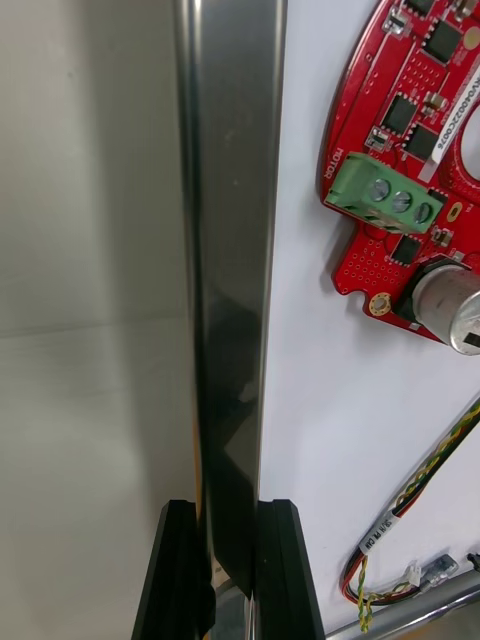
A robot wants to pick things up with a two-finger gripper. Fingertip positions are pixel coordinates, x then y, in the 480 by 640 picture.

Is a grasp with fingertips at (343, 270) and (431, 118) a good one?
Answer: Yes

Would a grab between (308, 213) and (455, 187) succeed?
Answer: No

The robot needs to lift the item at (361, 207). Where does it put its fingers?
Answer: [[340, 280], [431, 91]]

